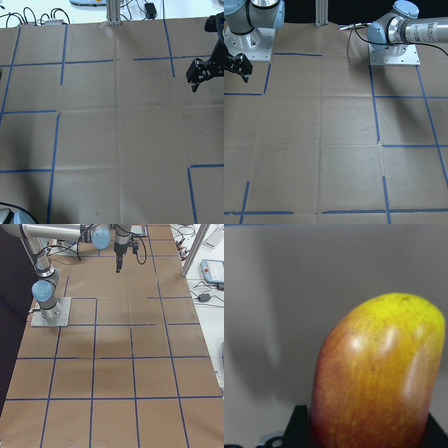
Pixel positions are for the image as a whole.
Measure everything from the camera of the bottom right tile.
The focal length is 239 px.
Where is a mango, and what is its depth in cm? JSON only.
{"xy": [375, 381], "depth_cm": 11.1}
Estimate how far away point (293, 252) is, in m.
0.140
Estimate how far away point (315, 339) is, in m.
0.155
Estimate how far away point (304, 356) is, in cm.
15.8
